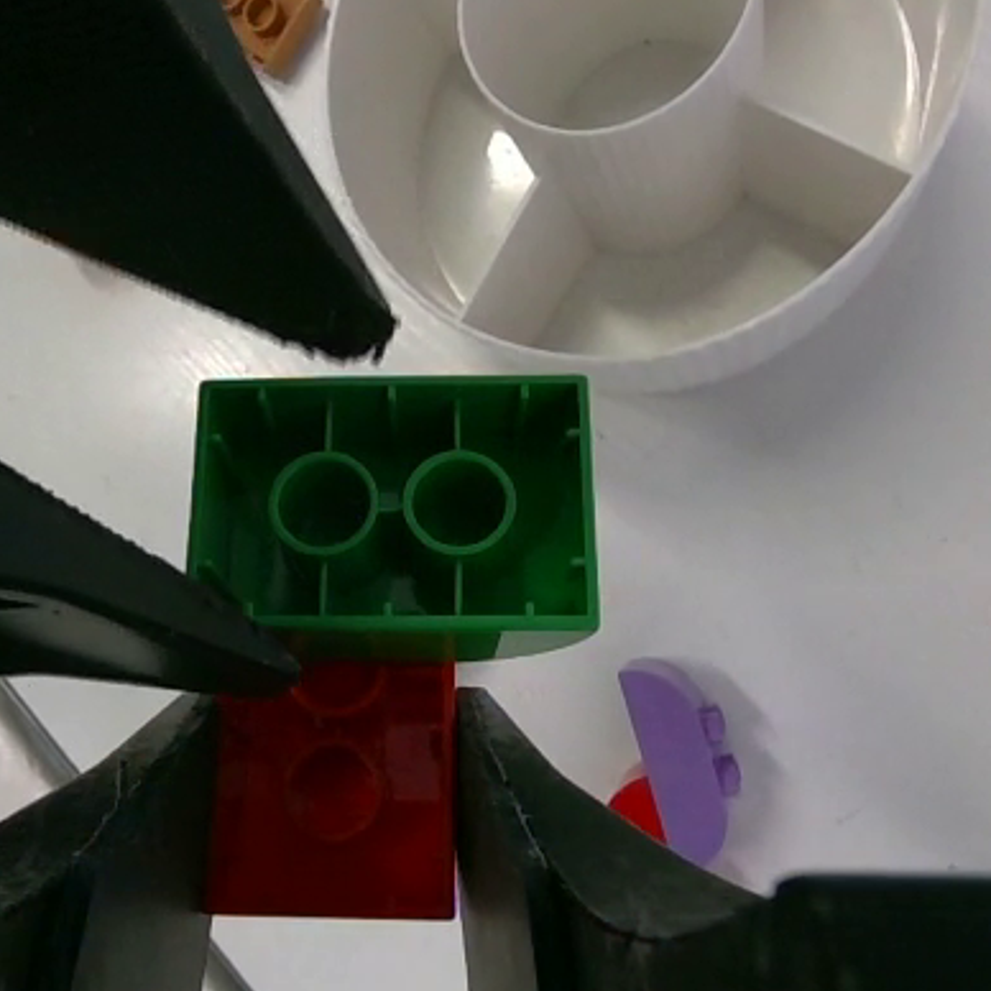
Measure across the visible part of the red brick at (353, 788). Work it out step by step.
True size: about 3.0 cm
Endpoints: (215, 786), (449, 791)
Size in pixels = sqrt((449 - 215)^2 + (791 - 786)^2) = 234 px
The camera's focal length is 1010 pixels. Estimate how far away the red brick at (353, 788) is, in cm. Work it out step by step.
Depth = focal length * true size / size in pixels = 1010 * 3.0 / 234 = 12.9 cm
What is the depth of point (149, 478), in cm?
38.9
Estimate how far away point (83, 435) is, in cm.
40.0
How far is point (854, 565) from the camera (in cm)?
30.1
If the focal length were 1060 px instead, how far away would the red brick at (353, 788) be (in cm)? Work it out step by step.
Depth = focal length * true size / size in pixels = 1060 * 3.0 / 234 = 13.6 cm
